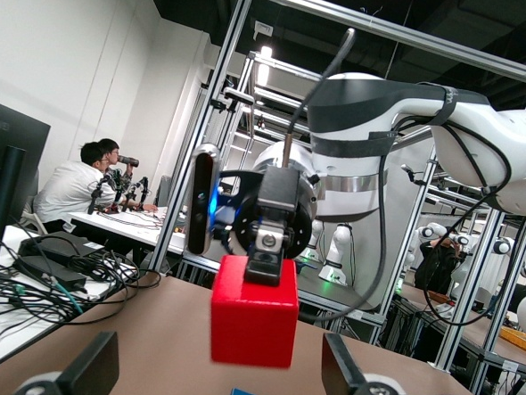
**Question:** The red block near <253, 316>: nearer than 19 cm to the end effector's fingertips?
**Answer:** Yes.

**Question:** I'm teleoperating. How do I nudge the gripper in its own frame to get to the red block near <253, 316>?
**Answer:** 1.8 cm to the right, then 3.1 cm down, then 10.4 cm forward.

